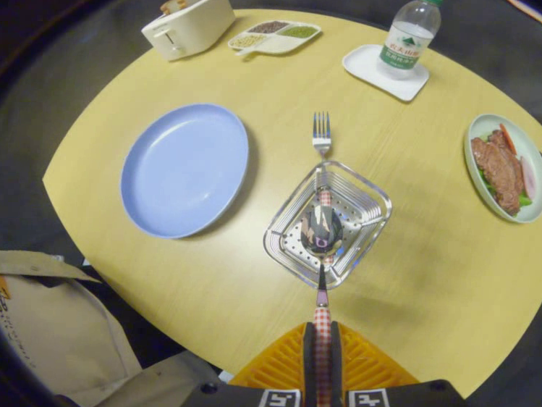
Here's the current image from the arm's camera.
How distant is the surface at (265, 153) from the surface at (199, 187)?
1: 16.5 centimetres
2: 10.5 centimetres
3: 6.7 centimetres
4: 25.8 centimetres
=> 2
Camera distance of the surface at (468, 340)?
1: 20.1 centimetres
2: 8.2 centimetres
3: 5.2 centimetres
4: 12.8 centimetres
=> 1
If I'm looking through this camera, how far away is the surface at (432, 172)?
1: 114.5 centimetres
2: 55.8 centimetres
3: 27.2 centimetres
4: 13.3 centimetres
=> 3
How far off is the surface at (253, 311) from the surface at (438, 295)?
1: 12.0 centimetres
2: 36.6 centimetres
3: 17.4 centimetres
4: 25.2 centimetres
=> 4
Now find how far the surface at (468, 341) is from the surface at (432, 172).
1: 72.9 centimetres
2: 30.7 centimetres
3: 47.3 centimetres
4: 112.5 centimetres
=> 2
